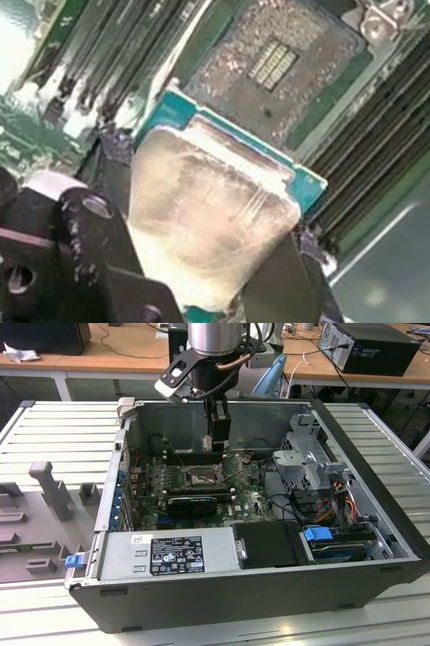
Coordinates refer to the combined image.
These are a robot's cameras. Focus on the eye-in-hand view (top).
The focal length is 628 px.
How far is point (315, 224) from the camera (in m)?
0.30
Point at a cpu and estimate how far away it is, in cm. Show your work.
Position in the image: (202, 215)
Edges: (131, 167), (265, 253)
Span in the image = √((265 - 131)² + (253 - 167)²) = 159 px
Real span ≈ 3.8 cm
Depth = focal length × real span / span in the image = 628 × 3.8 / 159 = 15.0 cm
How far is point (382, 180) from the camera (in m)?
0.29
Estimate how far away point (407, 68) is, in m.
0.26
